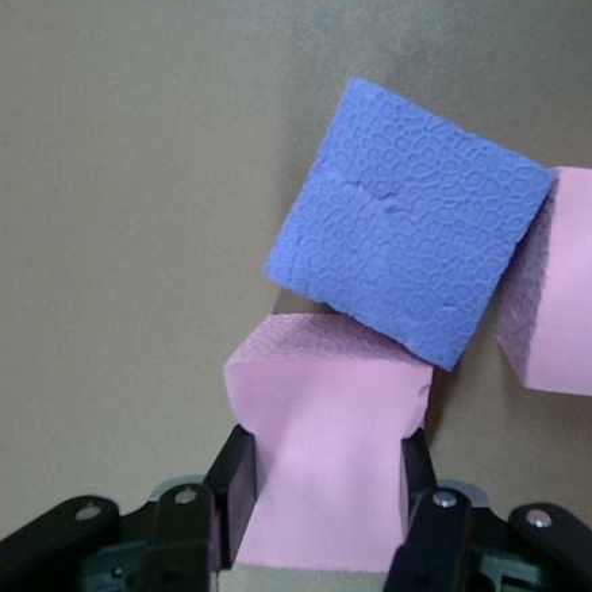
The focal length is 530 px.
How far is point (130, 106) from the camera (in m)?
0.203
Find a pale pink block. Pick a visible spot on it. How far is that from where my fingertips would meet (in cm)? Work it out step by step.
Where the fingertips would meet: at (328, 471), depth ~ 16.4 cm
Pale pink block: at (327, 395), depth ~ 14.0 cm
Forward = object depth - fingertip depth = 14.0 - 16.4 = -2.4 cm
Right of the fingertips ~ 0.1 cm
Down from the fingertips ~ -3.0 cm
Straight-line distance = sqrt(forward**2 + right**2 + down**2) = sqrt((-2.4)**2 + 0.1**2 + (-3.0)**2) = 3.8 cm
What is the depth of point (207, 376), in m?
0.214
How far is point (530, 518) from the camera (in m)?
0.108
